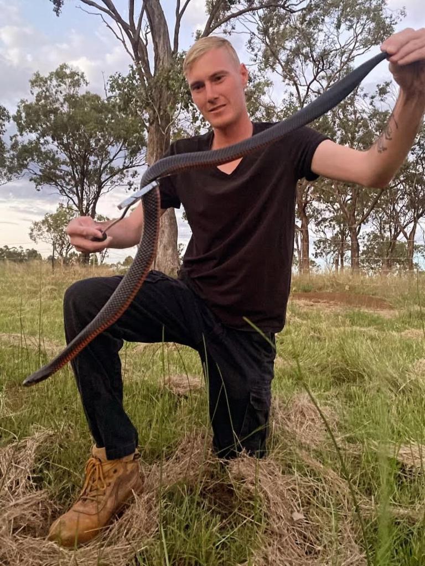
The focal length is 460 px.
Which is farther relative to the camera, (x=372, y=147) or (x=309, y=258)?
(x=309, y=258)

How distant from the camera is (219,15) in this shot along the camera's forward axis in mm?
15297

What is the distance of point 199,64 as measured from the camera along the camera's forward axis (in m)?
2.39

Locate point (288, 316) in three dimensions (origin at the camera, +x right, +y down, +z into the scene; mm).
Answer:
(1110, 488, 6746)

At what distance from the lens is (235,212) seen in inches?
90.5

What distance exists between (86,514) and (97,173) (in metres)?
27.1

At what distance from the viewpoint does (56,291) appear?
9.81 m

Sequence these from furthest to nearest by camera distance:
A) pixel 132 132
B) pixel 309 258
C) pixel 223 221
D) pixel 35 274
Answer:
1. pixel 132 132
2. pixel 309 258
3. pixel 35 274
4. pixel 223 221

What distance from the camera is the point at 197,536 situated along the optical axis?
1.54 m

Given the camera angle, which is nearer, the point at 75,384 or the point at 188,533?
the point at 188,533

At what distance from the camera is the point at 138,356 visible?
13.0 feet

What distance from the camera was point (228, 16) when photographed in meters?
14.6

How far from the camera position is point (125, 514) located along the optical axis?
1735 millimetres

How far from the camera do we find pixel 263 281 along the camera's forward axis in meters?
2.27

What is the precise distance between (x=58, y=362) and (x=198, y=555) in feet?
2.64

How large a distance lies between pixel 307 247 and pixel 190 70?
20013 millimetres

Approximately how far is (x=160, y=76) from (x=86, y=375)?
1231 centimetres

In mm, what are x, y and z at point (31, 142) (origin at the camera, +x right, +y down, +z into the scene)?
(-10242, -7983, 26219)

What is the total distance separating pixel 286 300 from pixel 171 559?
1.32 metres

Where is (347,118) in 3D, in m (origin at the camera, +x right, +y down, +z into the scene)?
(6.50, -7.97, 22.33)

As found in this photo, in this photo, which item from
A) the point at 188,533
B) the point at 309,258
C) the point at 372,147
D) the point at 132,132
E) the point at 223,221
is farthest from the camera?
the point at 132,132

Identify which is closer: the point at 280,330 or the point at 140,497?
the point at 140,497

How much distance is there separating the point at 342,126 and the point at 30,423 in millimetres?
22581
